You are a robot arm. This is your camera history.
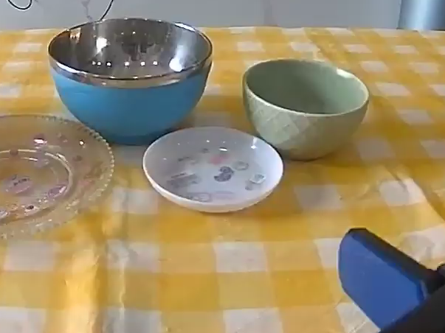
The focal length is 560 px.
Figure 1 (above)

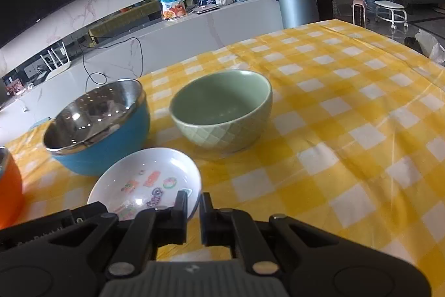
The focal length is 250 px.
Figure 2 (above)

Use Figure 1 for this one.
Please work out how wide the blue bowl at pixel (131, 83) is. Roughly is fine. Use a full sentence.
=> A gripper closing on the blue bowl at pixel (131, 83) needs an opening of about 108 mm.
